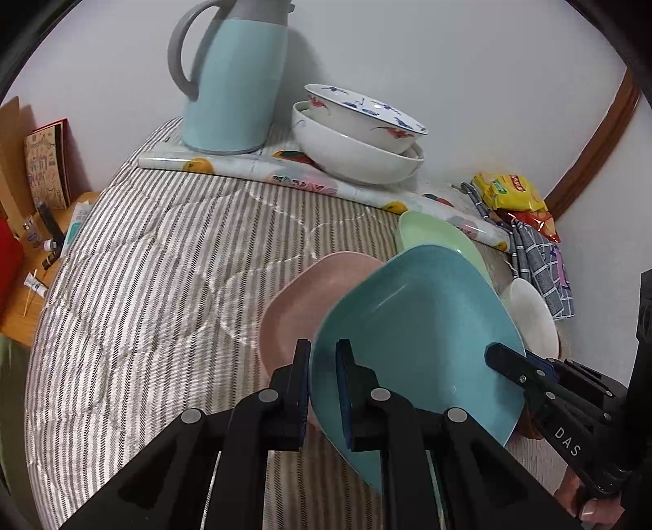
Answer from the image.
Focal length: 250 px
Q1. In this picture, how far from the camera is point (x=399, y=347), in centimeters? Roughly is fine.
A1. 14

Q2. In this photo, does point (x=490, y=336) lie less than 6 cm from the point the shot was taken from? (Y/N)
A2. N

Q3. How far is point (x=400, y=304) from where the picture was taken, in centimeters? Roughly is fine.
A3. 15

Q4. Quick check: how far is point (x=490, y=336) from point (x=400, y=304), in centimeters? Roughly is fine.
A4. 8

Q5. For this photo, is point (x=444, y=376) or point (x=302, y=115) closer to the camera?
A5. point (x=444, y=376)

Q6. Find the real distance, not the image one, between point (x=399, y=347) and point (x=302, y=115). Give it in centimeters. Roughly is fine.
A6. 26

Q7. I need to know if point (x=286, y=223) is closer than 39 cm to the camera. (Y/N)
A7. Y

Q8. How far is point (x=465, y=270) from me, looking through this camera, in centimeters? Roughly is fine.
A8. 15

